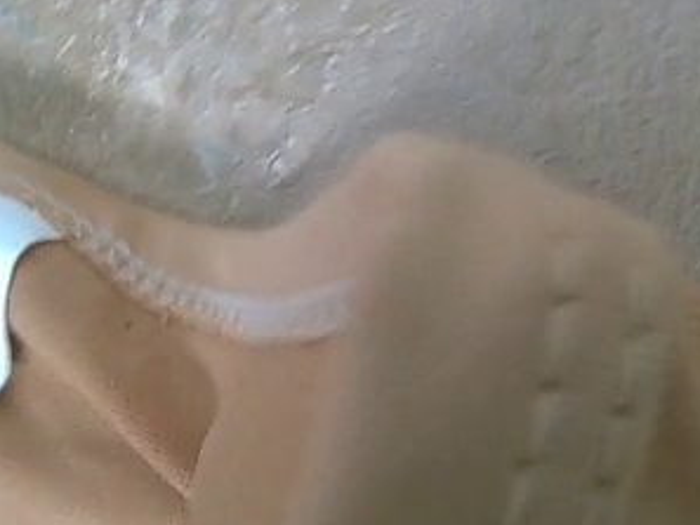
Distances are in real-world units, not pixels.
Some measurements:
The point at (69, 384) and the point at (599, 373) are 64 mm apart.
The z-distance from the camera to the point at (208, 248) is 102 mm.
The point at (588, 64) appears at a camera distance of 77 mm.
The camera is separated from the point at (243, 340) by 93 mm.
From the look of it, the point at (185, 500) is 101 mm from the camera.
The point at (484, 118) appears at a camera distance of 84 mm.
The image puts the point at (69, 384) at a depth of 104 mm.
